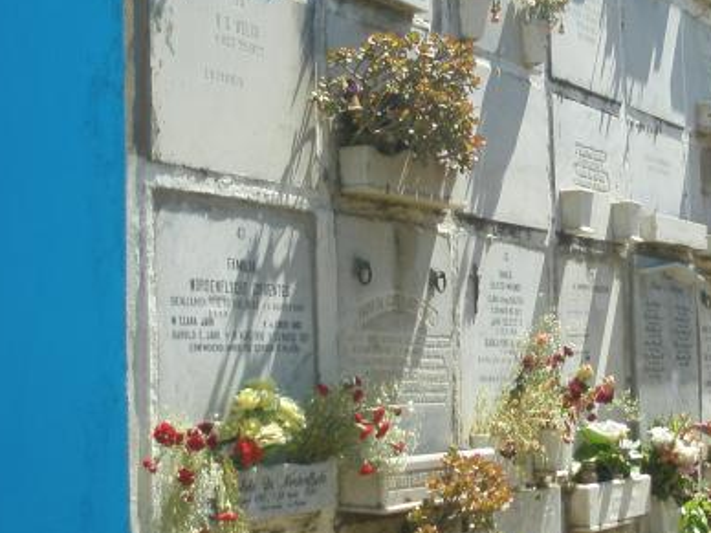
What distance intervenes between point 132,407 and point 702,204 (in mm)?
6191

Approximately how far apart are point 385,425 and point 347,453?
195mm

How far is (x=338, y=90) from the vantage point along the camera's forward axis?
6.45 m

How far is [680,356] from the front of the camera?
985 cm

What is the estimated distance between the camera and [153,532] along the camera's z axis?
534cm

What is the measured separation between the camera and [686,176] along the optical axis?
10249 millimetres

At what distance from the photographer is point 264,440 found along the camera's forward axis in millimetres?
5564

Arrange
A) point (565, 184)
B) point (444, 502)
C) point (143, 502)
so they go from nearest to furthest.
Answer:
point (143, 502), point (444, 502), point (565, 184)

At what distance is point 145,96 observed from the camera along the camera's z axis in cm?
554

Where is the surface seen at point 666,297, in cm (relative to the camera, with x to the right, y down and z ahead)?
(202, 20, 966)

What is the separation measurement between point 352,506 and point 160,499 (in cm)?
105

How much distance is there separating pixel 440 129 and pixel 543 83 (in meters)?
2.00

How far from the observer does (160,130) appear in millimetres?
5600

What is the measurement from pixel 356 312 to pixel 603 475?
2446 mm

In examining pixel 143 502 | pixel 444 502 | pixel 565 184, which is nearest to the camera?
pixel 143 502

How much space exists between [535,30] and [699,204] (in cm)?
288

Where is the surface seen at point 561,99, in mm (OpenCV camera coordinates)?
(1189, -964, 8600)

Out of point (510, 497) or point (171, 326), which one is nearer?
point (171, 326)

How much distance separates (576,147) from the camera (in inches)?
343

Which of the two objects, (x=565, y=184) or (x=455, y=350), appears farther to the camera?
(x=565, y=184)

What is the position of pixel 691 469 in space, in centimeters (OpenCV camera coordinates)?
(208, 126, 914)

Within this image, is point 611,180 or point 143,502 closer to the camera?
point 143,502

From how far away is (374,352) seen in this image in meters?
6.66
